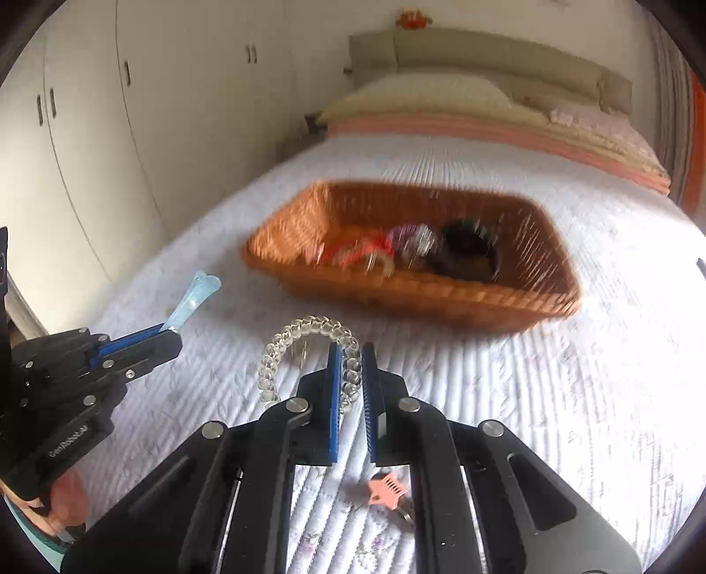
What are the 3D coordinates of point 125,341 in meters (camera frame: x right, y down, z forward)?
(-0.121, 0.029, 0.106)

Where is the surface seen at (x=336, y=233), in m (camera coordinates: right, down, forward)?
(-0.019, -0.067, 0.335)

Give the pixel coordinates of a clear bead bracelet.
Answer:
[309,349]

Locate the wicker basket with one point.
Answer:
(441,300)

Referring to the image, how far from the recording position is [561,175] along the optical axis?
21.50 inches

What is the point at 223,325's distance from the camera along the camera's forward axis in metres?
0.246

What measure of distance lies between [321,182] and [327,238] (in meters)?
0.078

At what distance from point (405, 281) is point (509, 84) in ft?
5.363

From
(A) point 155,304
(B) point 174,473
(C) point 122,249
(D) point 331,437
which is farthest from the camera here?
(C) point 122,249

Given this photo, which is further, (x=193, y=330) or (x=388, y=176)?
(x=388, y=176)

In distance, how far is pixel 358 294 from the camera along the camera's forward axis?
221mm

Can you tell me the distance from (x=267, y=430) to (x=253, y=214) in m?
0.441

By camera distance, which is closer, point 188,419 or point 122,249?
point 188,419

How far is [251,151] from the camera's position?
1.388m

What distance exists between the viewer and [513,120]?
769 millimetres

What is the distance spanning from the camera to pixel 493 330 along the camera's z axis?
20.6 cm

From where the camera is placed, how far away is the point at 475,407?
0.160 metres

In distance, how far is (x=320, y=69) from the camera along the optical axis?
1.458 metres

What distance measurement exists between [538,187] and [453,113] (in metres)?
0.610
